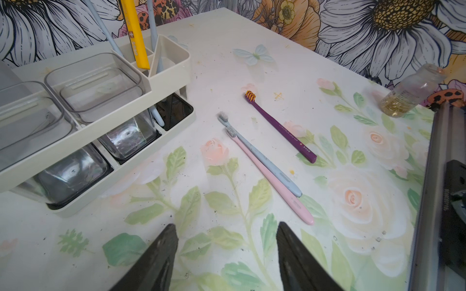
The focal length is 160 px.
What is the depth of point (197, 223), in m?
0.211
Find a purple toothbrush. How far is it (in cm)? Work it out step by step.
Position in the image: (282, 128)
Edges: (246, 95), (315, 161)
Apparent size = sqrt((315 - 246)^2 + (161 - 95)^2) = 95 px
Physical size ≈ 17.6 cm
Distance = focal length * physical size / apparent size = 160 * 17.6 / 95 = 29.6 cm
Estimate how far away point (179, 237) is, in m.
0.200
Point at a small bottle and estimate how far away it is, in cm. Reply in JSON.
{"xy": [408, 92], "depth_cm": 32.5}
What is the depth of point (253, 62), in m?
0.440
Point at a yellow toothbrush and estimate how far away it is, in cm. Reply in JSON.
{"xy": [134, 37], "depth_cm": 17.1}
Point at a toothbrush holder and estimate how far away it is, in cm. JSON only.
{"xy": [166, 75], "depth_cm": 19.3}
